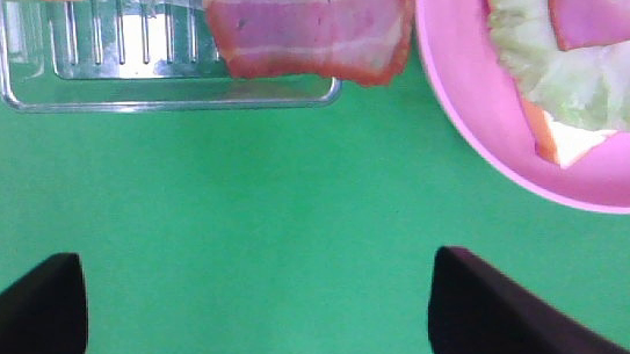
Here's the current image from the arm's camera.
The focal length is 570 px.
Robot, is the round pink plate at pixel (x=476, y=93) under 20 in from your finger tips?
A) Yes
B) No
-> A
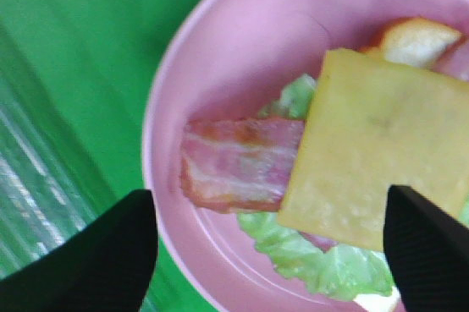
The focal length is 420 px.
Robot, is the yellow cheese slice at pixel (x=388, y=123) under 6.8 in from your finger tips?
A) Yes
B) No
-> A
